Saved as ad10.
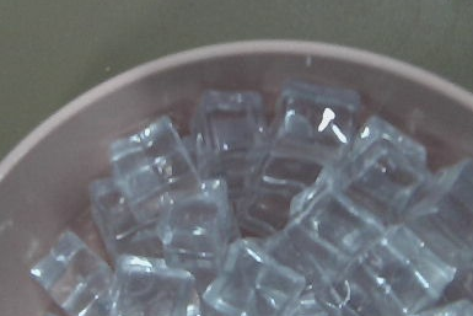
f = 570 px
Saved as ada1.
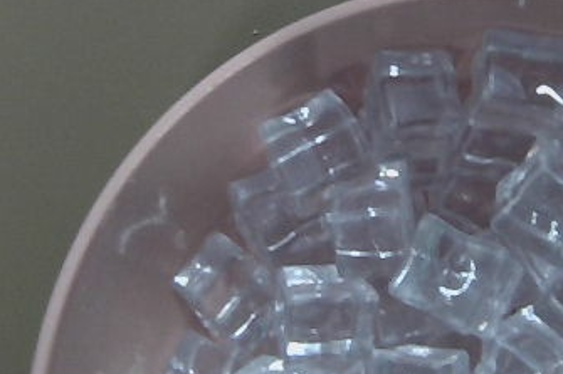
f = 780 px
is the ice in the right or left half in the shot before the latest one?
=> Left.
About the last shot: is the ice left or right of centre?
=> Right.
